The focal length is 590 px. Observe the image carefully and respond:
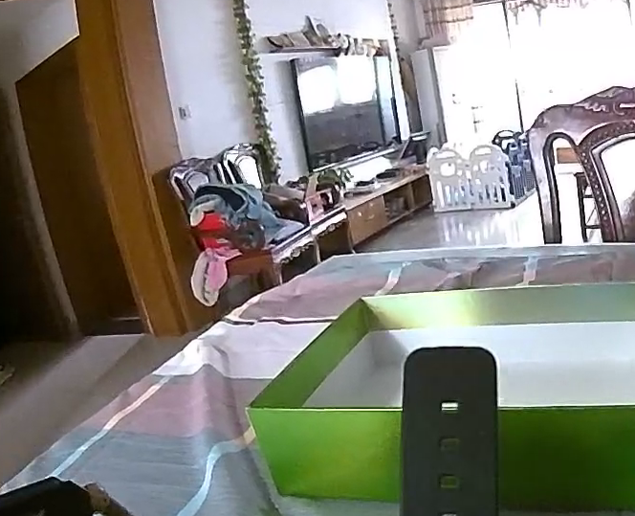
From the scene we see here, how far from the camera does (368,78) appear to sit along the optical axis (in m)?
5.509

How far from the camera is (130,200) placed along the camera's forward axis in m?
3.464

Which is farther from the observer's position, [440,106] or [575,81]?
[440,106]

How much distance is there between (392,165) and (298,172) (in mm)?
1258

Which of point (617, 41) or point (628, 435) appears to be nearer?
point (628, 435)

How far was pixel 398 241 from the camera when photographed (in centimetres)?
455.0

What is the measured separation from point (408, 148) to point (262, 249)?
3005 mm

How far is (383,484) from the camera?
0.350 metres

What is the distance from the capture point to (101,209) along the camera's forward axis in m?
3.840

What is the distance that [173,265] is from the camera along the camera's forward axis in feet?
11.463

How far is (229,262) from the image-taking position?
338.4 centimetres

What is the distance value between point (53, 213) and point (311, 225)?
1977 millimetres

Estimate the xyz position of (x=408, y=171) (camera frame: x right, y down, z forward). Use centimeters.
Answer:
(80.3, -79.5, 532.2)

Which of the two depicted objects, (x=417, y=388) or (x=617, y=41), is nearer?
(x=417, y=388)

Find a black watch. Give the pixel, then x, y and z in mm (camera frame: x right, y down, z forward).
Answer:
[450,500], at (26, 48, 107)

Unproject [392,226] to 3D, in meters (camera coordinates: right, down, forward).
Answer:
(0.623, -0.269, 4.962)

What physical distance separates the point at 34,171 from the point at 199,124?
4.490ft

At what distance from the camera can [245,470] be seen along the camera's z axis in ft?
1.407
